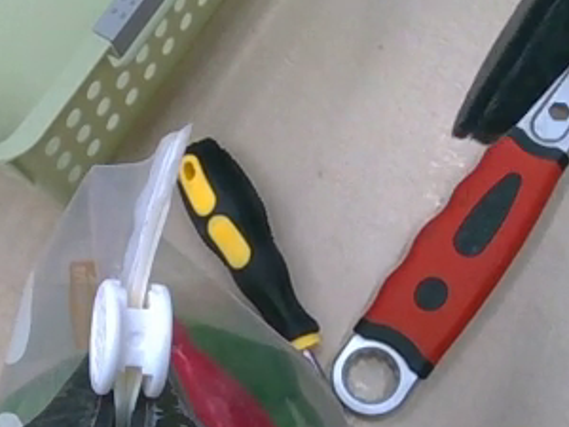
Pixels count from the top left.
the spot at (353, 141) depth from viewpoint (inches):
14.8
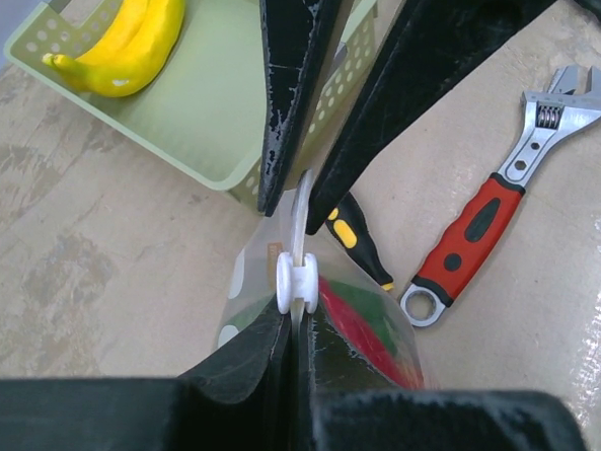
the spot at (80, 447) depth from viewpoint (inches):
1.2
